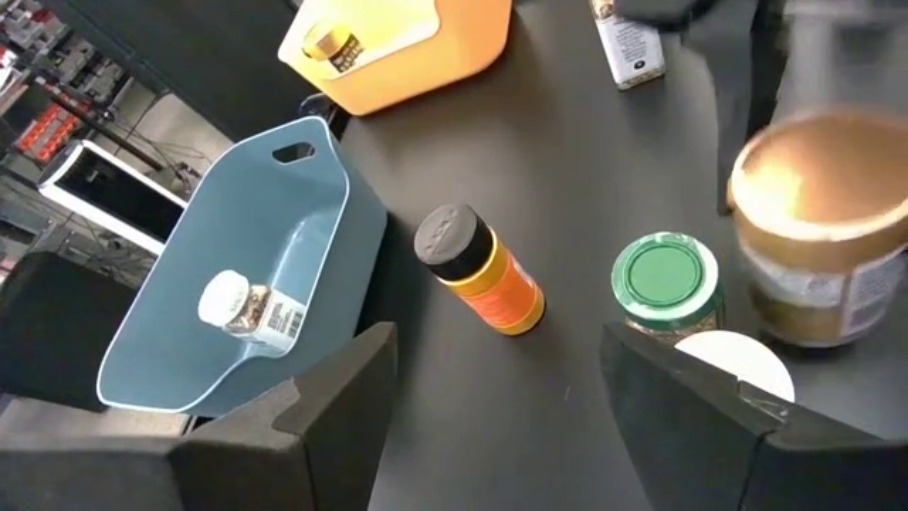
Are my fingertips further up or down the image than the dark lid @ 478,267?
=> down
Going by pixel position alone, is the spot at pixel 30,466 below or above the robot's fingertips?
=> below
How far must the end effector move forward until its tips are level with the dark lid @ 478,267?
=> 0.164 m
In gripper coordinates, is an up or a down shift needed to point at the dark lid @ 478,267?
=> down
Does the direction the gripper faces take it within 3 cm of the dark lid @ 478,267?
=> no
